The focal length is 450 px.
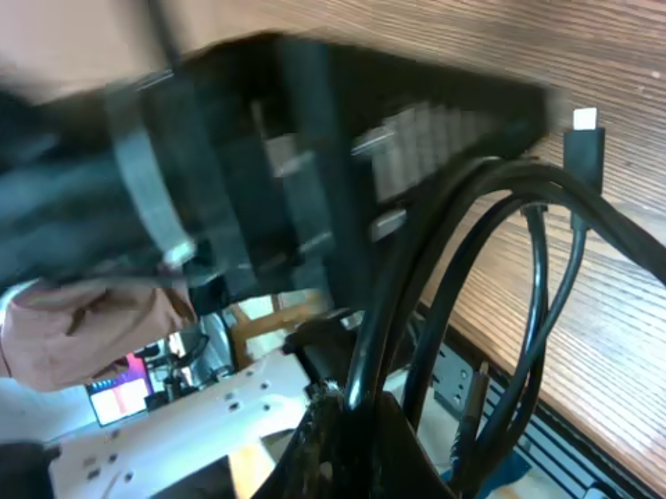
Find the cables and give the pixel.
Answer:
(650,257)

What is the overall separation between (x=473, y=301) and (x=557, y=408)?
4.73 inches

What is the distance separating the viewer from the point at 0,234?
0.443 feet

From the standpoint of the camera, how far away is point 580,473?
1.178 ft

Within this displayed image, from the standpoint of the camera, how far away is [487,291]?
418 mm

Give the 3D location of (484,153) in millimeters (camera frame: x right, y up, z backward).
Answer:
(44, 28, -125)

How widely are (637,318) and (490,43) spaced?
23.1 cm

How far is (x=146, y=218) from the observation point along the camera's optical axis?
0.14 meters

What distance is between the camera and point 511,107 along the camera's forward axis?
122 millimetres

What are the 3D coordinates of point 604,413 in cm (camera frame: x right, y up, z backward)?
(21.7, -13.2, -34.2)

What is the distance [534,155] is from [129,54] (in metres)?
0.68

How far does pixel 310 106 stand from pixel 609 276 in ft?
0.96

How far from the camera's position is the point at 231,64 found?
110mm

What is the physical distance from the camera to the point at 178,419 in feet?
1.19

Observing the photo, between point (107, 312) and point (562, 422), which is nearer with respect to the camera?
point (562, 422)

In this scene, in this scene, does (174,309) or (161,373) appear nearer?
(174,309)

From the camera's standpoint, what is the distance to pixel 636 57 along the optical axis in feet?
0.83

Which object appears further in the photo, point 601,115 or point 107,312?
point 107,312
